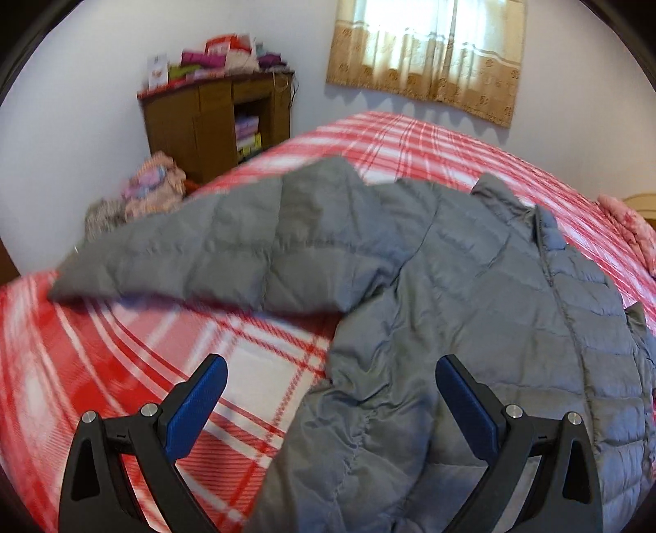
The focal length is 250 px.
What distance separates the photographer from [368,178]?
0.344 m

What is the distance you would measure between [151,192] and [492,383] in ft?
5.282

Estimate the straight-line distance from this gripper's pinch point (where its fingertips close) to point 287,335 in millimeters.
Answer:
36

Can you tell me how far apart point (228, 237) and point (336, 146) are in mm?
379

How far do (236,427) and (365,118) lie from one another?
985 mm

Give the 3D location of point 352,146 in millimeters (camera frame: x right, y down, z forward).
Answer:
(47, -275, 462)

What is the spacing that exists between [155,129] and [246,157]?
2.467 ft

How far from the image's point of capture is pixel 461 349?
141 millimetres

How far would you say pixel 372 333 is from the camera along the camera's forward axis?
134 mm

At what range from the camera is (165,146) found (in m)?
1.176

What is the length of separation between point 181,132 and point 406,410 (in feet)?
5.298

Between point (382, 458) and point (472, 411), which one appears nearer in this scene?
point (472, 411)

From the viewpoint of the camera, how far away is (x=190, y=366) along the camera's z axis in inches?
5.17

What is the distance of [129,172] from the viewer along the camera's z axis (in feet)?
3.851

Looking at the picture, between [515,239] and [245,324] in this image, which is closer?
[245,324]

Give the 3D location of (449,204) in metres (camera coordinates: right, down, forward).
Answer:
(0.139, -0.089, 0.260)

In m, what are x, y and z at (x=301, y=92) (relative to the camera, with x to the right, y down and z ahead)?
(-0.250, -1.654, 1.748)

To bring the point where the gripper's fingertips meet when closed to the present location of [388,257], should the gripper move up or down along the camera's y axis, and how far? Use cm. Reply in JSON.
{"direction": "up", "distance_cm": 5.2}

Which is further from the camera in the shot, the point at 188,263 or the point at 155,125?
the point at 155,125

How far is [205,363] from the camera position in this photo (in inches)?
3.59

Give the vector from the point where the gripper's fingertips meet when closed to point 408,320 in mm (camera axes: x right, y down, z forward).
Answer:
(50, -10, 21)

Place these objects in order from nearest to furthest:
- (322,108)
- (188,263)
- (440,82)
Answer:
(188,263) → (440,82) → (322,108)

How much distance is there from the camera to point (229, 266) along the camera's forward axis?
16.3 centimetres

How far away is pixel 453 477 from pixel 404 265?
0.148 m

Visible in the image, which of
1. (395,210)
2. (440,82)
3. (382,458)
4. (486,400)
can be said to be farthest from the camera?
(440,82)

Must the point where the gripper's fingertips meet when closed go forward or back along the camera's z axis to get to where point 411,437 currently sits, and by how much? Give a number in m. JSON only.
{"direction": "back", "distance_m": 0.032}

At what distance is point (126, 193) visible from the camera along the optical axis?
109.2 cm
